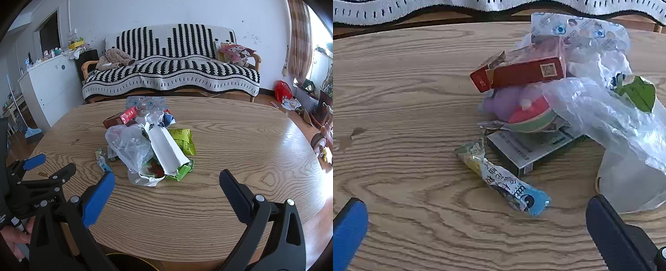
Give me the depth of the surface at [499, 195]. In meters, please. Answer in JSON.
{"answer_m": 0.239}
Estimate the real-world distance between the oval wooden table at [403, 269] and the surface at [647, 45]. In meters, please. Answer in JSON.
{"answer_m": 0.543}
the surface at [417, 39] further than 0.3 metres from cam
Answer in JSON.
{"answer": true}
